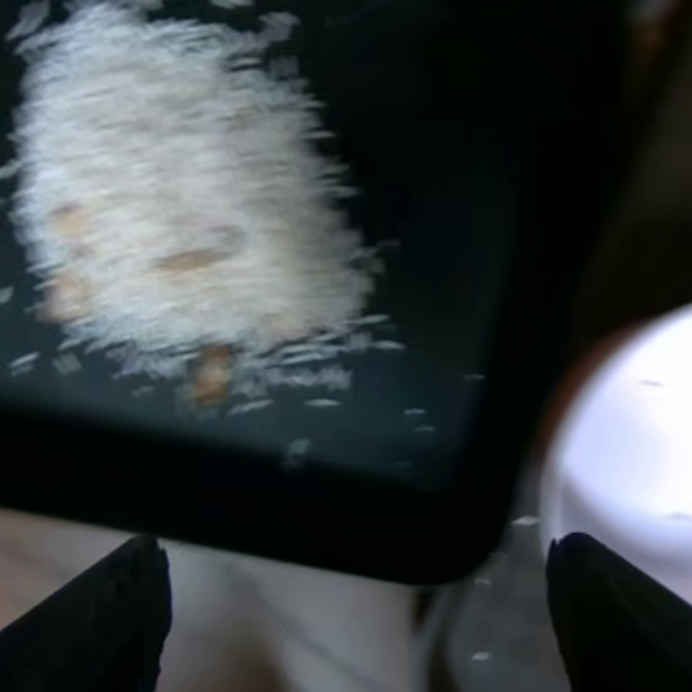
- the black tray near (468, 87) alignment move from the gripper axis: 1.5in to the right, 2.3in up.
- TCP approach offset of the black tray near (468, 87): 5.9in.
